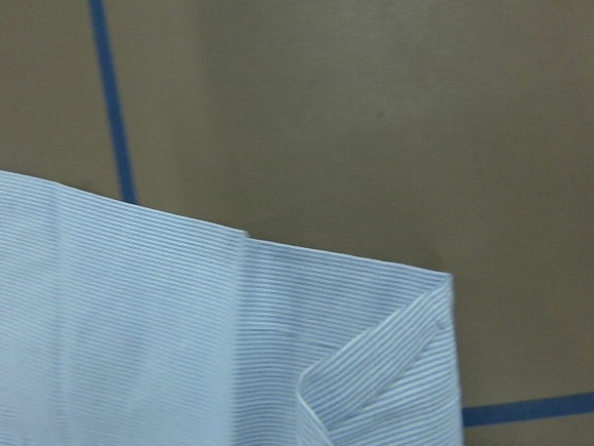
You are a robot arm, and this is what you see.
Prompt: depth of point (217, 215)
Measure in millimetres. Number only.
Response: 275

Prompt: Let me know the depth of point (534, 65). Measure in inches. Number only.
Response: 9.6

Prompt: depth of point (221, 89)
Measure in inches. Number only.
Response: 10.9

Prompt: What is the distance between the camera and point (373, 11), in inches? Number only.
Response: 10.3

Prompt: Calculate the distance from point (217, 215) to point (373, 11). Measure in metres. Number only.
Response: 0.143

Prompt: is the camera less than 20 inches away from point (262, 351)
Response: yep

